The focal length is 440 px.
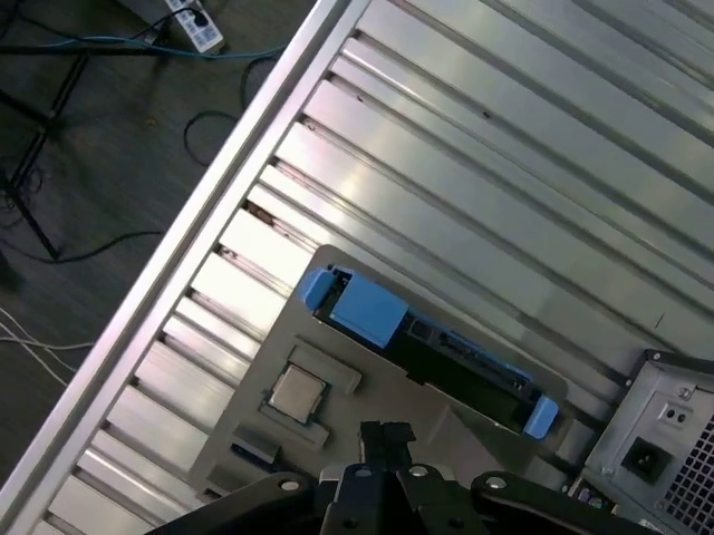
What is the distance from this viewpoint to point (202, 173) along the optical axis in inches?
46.82

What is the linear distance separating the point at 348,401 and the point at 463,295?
11.9cm

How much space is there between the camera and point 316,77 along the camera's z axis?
0.345 meters

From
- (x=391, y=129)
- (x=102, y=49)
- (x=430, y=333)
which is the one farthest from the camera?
(x=102, y=49)

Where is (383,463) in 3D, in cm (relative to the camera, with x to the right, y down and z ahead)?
(0.8, 5.5, 12.6)

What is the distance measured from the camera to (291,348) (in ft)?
1.044

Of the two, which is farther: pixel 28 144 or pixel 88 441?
pixel 28 144

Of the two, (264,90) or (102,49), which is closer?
(264,90)

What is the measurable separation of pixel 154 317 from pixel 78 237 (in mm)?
1033

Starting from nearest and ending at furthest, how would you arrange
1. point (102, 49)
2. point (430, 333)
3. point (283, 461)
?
point (430, 333) → point (283, 461) → point (102, 49)

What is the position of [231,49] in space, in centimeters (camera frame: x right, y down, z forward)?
(-33.5, -60.8, 119.8)

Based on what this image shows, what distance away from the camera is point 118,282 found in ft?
3.870

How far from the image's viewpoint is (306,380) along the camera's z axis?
322mm

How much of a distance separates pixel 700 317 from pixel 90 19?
1456 millimetres

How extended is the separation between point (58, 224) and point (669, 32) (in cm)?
133.4

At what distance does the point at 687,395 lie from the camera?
0.298 m

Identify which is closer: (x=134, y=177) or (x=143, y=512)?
(x=143, y=512)

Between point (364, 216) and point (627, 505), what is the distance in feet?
0.859

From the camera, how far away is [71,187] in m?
1.178

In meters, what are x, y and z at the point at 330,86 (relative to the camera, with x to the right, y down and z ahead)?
(-0.018, -0.146, 0.347)

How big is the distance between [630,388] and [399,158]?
248 mm

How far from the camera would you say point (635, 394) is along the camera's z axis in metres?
0.330

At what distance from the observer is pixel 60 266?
1.177 meters
